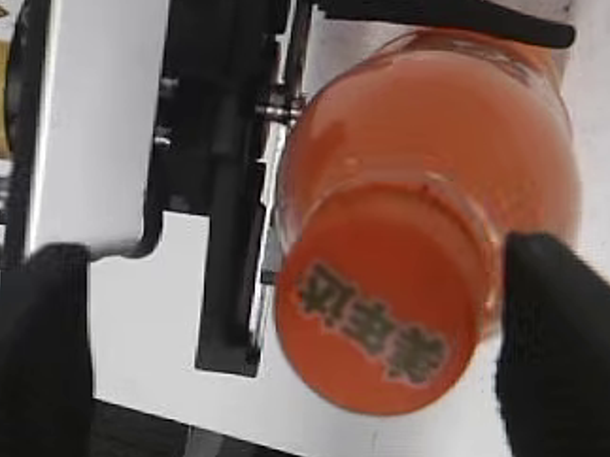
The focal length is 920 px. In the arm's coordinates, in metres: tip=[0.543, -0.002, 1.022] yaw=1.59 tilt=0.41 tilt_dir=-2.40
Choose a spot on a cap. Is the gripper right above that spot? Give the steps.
Cap: at (382, 316)
Spot straight below the gripper: (308, 297)
Error right in the picture ≈ 0.010 m
Error up in the picture ≈ -0.001 m
Picture right, in the arm's axes = (cos(yaw), sin(yaw)) = (cos(1.59), sin(1.59)) = (-0.019, 1.000)
Picture up, in the arm's axes = (-sin(yaw), cos(yaw)) = (-1.000, -0.019)
Move = error right × picture right + error up × picture up = 0.010 × (-0.019, 1.000) + (-0.001) × (-1.000, -0.019) = (0.001, 0.010) m
Target = tip + move = (0.543, -0.002) + (0.001, 0.010) = (0.544, 0.008) m
Length of the move = √(0.001² + 0.010²) = 0.010 m
Lined up (within 0.02 m)? 0.010 < 0.02, so yes
